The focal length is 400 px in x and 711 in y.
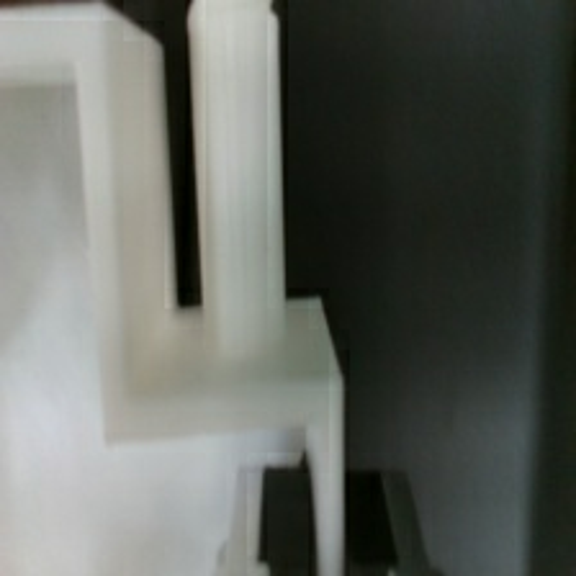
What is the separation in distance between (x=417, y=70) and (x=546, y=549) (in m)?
0.077

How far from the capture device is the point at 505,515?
0.104m

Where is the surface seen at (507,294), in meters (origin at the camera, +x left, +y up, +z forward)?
(-0.052, -0.001, 0.098)

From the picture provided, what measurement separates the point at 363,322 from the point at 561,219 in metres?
0.049

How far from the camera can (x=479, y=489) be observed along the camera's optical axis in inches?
4.05

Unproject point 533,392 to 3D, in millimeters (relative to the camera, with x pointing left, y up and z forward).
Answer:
(-60, -15, 101)

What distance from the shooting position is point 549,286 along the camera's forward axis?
0.098 m

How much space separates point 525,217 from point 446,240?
0.75 inches

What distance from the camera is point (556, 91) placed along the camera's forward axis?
0.093 metres

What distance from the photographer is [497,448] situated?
0.334 feet

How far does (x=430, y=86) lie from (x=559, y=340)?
4.8 cm

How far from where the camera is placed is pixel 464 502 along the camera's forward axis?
0.338ft

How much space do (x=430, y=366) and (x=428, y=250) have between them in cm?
1.6

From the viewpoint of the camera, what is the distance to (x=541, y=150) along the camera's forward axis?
9.4 centimetres

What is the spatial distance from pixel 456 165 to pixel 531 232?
0.021 meters

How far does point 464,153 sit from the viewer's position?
0.307ft

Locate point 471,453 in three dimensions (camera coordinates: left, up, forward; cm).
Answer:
(-4.5, -2.4, 10.2)

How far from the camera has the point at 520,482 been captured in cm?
10.3
